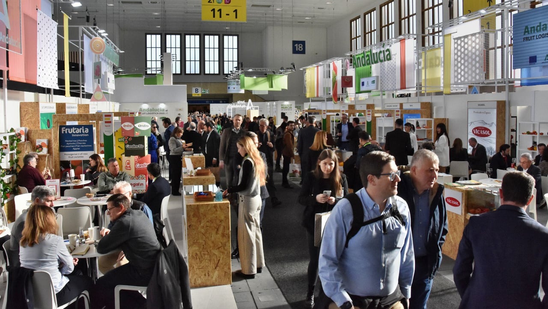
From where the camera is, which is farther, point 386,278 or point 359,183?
point 359,183

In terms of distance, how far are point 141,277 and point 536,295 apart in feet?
9.17

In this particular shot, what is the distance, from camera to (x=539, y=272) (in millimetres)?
2244

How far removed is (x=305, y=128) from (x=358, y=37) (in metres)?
19.1

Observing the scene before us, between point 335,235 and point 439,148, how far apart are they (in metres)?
7.71

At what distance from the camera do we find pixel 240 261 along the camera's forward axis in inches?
211

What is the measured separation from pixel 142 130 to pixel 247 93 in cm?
2742

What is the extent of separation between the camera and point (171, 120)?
771 inches

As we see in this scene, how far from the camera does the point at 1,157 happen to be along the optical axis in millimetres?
7484

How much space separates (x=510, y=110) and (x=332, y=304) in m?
10.2

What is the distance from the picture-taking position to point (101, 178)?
6926 millimetres

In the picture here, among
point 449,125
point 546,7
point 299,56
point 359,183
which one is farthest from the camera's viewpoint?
point 299,56

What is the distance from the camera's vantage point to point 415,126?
526 inches

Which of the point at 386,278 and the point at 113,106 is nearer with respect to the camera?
the point at 386,278

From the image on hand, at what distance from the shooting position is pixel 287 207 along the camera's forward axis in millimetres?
8781

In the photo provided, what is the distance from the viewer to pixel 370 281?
7.40ft

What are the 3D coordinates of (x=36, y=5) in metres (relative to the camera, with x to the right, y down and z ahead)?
(-4.95, -3.09, 9.97)

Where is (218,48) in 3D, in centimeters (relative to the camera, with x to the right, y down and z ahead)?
(-400, -766, 3456)

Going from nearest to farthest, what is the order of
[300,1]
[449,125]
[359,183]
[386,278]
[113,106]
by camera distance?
[386,278] < [359,183] < [449,125] < [113,106] < [300,1]

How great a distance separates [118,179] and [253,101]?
29.8m

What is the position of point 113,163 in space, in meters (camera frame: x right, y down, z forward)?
(-2.32, 0.14, 6.95)

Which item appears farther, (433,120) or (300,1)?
(300,1)

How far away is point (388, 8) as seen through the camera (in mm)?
22188
